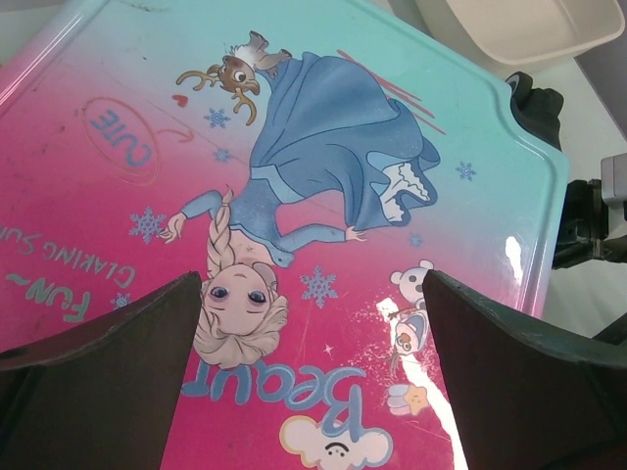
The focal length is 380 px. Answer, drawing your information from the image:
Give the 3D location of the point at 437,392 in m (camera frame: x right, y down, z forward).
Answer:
(0.070, 0.095, 0.231)

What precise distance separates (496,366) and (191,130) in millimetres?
213

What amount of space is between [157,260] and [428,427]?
7.23 inches

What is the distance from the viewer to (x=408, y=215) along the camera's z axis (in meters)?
0.26

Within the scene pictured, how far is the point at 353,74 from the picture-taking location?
284 millimetres

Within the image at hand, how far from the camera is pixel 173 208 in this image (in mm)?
218

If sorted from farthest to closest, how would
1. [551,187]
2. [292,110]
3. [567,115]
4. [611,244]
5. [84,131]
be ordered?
[567,115] → [611,244] → [551,187] → [292,110] → [84,131]

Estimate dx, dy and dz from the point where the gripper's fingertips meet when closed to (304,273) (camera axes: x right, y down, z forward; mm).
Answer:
(-9, 4, 80)

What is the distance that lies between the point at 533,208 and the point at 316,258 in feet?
0.59

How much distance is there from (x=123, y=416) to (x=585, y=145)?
80.1 cm

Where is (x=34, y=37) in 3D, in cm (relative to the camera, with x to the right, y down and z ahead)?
(-17.3, -12.0, 22.5)

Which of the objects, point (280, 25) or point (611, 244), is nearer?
point (280, 25)

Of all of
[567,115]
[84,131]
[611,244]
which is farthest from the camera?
[567,115]

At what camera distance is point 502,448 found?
0.09 metres

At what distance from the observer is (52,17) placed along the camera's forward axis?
0.23 metres

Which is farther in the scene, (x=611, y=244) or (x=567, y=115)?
(x=567, y=115)

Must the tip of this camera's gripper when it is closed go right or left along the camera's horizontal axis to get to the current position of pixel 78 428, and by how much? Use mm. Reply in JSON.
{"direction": "left", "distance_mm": 47}

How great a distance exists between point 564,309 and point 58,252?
2.076 feet

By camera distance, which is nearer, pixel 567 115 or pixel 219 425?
pixel 219 425

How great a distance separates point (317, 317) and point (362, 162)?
0.367 feet

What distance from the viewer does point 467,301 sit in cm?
11.4

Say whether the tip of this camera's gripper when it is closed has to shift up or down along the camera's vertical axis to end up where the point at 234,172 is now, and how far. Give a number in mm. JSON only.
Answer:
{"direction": "up", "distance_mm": 58}

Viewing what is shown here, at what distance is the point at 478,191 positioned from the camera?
0.933 feet

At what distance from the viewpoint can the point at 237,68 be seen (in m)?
0.26

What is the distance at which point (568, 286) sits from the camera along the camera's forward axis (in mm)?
582

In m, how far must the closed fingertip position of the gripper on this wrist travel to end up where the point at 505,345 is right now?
0.07

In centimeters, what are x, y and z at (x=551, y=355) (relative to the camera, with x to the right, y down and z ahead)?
(4.4, 2.3, 7.4)
